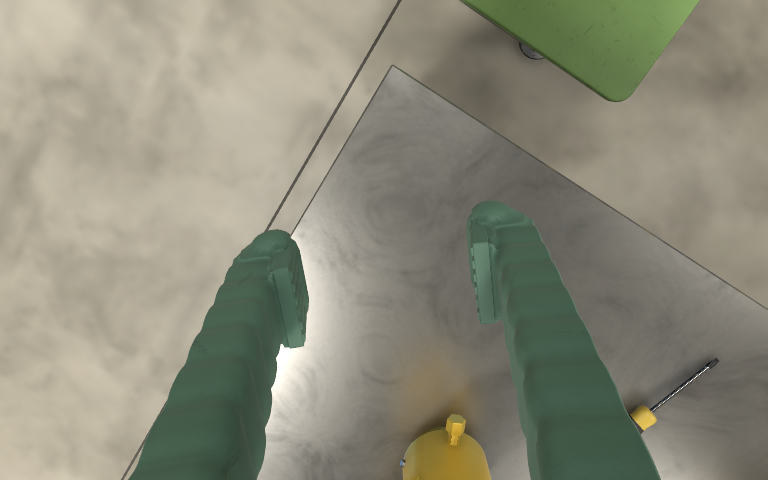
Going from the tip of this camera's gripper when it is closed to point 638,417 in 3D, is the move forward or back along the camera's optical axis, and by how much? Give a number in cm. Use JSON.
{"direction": "forward", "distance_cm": 49.4}

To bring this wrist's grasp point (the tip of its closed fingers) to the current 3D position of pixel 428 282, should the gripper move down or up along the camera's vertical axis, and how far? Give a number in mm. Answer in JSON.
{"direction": "down", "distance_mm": 44}

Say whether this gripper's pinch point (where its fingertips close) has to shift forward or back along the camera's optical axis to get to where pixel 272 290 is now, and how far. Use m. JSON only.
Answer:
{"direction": "back", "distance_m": 0.037}

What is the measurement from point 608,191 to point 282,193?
919 millimetres

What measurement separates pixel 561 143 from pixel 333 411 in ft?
3.465

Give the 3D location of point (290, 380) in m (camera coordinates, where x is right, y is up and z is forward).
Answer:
(-0.127, -0.191, 0.739)

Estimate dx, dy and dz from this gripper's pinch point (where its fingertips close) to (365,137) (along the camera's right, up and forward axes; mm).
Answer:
(-23, 132, 413)

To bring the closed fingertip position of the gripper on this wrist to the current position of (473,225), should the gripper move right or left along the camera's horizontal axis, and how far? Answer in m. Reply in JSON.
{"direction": "right", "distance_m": 0.034}

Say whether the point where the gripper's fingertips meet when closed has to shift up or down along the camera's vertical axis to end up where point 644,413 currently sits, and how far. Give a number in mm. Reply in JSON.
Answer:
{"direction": "down", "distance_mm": 220}

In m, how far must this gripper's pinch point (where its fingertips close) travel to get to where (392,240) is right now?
0.449

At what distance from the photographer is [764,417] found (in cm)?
74.8

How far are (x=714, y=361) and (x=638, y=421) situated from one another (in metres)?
0.127

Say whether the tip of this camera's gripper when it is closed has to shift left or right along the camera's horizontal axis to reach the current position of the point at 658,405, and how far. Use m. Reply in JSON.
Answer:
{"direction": "right", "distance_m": 0.367}

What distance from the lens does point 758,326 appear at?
710 mm

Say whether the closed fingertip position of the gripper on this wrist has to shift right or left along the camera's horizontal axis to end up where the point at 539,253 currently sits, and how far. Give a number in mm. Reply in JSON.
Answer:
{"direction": "right", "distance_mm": 51}

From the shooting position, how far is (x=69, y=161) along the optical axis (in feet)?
4.995

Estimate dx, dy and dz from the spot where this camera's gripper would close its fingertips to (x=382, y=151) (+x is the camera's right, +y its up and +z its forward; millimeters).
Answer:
(-3, 116, 417)

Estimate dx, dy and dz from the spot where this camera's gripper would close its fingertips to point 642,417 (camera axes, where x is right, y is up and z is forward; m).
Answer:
(0.343, -0.226, 0.491)

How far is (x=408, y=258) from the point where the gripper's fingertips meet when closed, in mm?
456

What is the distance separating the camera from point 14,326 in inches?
65.62
